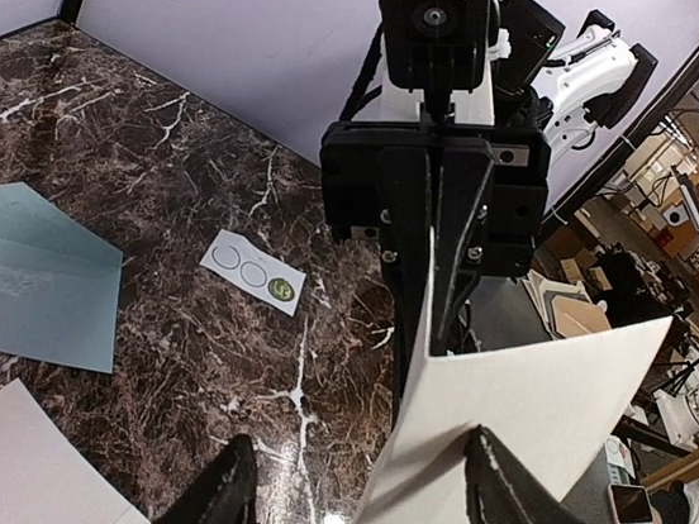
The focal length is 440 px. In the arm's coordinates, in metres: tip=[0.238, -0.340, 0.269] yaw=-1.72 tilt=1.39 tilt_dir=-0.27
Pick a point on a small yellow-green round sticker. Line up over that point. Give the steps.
Small yellow-green round sticker: pixel (280, 289)
Spot straight below the gripper: (363, 452)
Gap right in the picture: about 0.059 m (measured parallel to the ground, though from here the point appears left of the landing spot)
Gap up in the picture: about 0.297 m
Picture right, in the arm's axes = (cos(yaw), sin(yaw)) = (cos(-1.72), sin(-1.72)) = (-0.149, -0.989)
Picture up, in the arm's axes = (-sin(yaw), cos(yaw)) = (0.989, -0.149)
Move = gap right * picture right + gap up * picture up = 0.059 * (-0.149, -0.989) + 0.297 * (0.989, -0.149) = (0.285, -0.103) m
Goal = tip + move = (0.238, -0.340) + (0.285, -0.103) = (0.523, -0.443) m
Length of the move = sqrt(0.285^2 + (-0.103)^2) = 0.303 m
Lined up already (within 0.02 m)? 0.303 >= 0.02, so no
